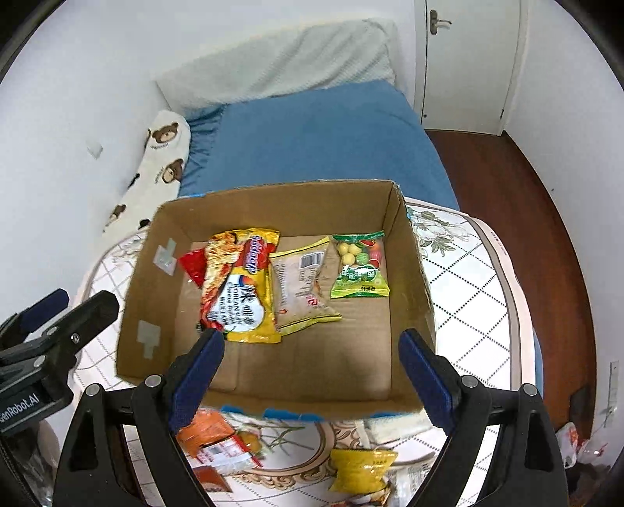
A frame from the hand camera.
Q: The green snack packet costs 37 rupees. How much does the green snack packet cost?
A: 37 rupees
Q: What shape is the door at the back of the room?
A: The door is rectangular.
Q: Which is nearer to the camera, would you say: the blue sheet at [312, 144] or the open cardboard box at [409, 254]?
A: The open cardboard box
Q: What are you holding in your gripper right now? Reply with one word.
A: Nothing
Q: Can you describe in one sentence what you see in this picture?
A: An open cardboard box holding several snack packets sits on a patterned cloth, with more packets in front of it, a bed with blue bedding behind it, and black gripper arms at the edges.
